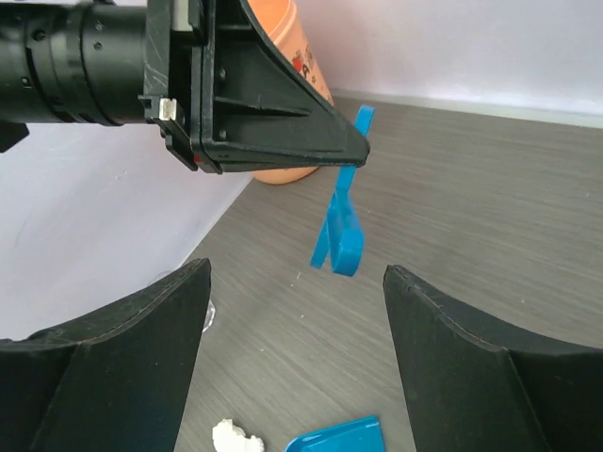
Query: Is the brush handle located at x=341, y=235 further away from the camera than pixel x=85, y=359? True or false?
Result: true
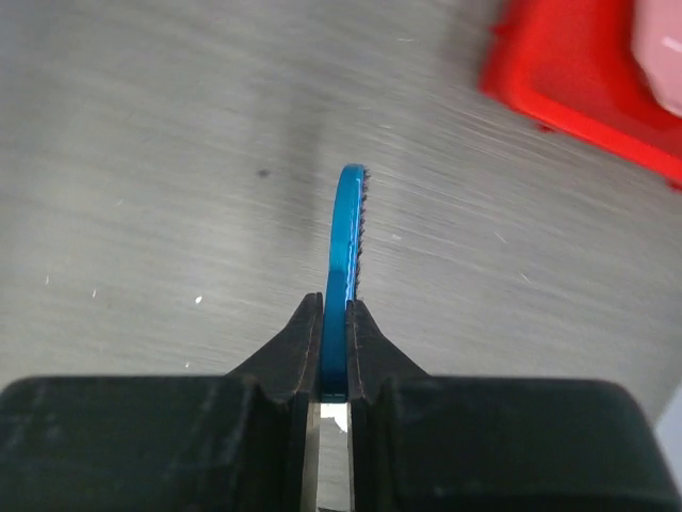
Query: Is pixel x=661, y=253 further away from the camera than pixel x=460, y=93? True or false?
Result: true
